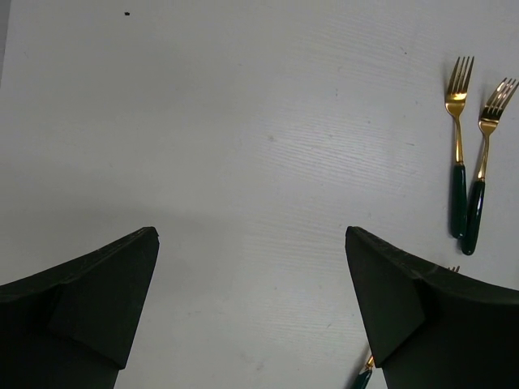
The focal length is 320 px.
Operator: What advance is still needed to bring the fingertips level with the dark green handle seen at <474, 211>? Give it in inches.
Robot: Approximately 4.9in.
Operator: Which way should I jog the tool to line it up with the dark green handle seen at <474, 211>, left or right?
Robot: Right.
